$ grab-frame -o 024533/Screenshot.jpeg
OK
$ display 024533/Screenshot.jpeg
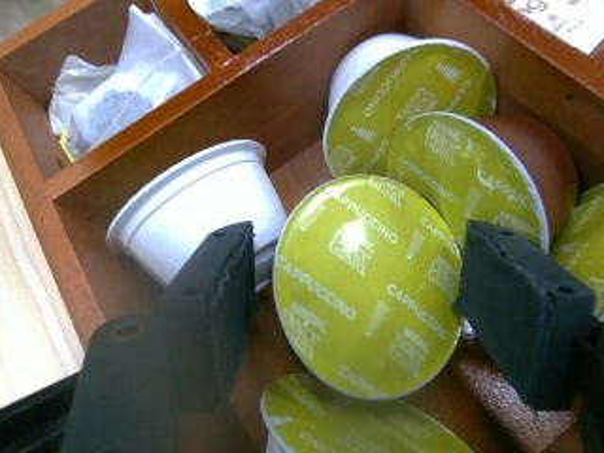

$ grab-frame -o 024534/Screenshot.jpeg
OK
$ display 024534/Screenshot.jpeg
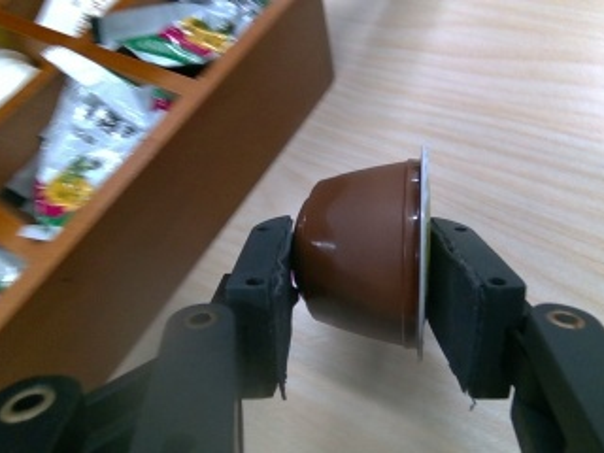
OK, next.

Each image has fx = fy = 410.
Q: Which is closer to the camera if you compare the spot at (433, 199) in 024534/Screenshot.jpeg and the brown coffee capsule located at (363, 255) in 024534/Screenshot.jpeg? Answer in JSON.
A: {"answer": "brown coffee capsule located at (363, 255) in 024534/Screenshot.jpeg"}
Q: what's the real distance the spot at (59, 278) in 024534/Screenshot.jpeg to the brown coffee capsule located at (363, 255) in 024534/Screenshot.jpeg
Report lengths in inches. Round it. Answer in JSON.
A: {"answer_in": 3}
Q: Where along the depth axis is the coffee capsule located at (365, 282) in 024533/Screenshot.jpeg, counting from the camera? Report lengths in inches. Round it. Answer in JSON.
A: {"answer_in": 4}
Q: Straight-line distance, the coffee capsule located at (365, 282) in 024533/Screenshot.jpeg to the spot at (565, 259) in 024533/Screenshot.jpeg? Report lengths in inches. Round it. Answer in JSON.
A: {"answer_in": 2}
